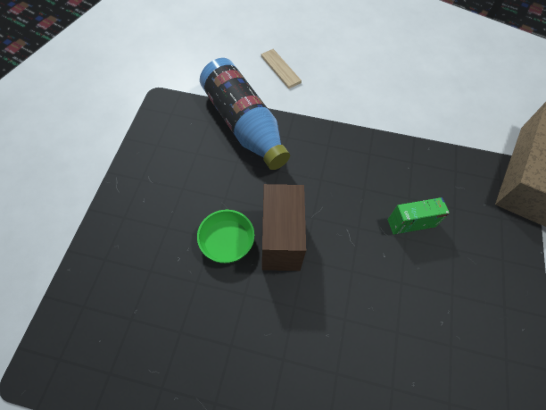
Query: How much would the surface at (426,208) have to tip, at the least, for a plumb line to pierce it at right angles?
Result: around 0 degrees
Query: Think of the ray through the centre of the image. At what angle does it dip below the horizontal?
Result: around 62 degrees
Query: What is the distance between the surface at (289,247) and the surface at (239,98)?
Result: around 0.207m
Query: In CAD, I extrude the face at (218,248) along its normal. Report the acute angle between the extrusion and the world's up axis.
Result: around 0 degrees
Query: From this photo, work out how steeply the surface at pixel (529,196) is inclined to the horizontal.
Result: around 90 degrees
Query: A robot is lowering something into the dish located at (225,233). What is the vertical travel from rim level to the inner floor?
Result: around 0.014m
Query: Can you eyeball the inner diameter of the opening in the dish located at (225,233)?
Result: around 0.060m
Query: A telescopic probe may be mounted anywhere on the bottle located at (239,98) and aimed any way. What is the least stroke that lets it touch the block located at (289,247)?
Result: around 0.046m
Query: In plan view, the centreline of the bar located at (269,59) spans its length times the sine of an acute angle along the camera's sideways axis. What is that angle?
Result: around 36 degrees
